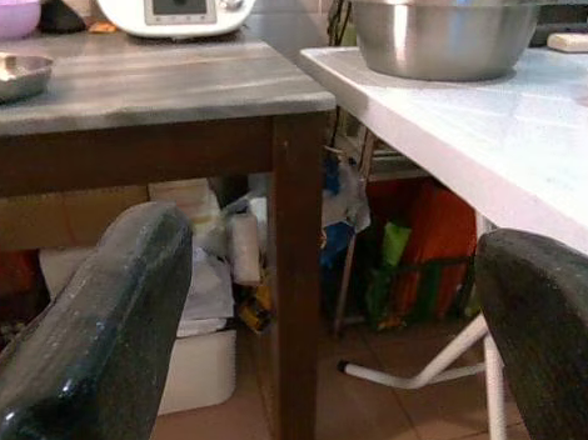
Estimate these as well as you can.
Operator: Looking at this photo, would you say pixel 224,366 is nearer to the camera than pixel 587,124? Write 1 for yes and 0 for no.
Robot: 0
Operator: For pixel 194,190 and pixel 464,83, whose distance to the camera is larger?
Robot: Pixel 194,190 is the more distant one.
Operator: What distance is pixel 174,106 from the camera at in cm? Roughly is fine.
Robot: 53 centimeters.
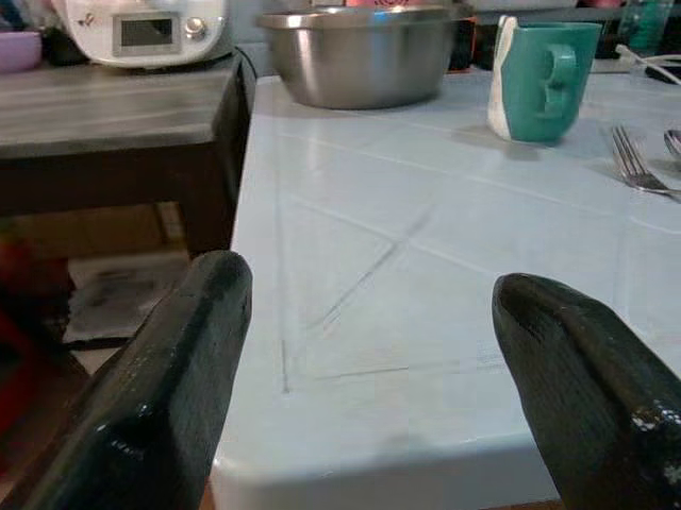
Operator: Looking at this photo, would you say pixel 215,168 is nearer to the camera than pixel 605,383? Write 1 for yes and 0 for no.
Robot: 0
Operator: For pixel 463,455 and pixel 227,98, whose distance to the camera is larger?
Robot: Pixel 227,98 is the more distant one.
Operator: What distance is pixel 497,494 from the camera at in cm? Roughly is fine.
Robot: 15 centimeters.
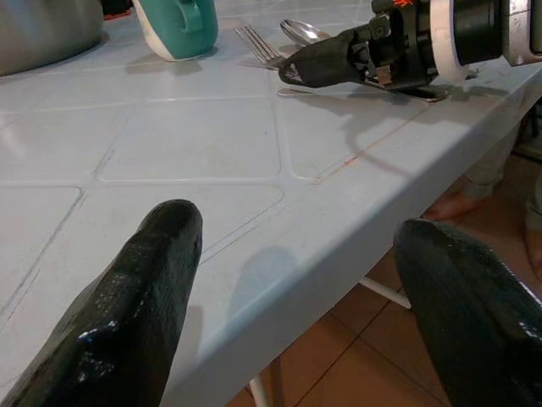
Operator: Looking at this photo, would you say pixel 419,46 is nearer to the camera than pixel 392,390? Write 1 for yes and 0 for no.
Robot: 1
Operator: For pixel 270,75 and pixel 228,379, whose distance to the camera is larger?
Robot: Pixel 270,75 is the more distant one.
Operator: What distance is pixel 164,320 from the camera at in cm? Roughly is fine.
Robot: 7 centimeters.
